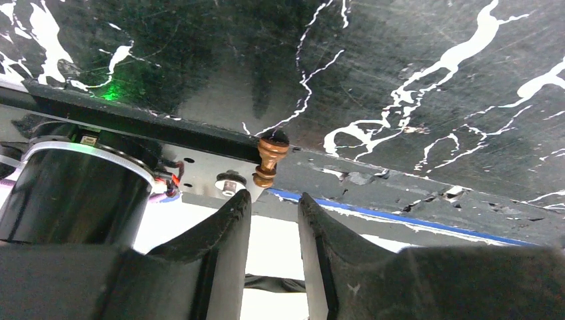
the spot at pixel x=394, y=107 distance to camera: 0.115 m
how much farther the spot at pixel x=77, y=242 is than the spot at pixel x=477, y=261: 0.095 m
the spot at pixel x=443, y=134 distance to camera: 0.127 m
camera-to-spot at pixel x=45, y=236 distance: 0.125 m
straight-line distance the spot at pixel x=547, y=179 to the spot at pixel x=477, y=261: 0.170 m
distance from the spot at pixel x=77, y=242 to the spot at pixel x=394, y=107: 0.149 m
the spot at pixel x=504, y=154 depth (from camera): 0.136 m
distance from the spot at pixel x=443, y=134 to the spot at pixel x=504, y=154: 0.037 m
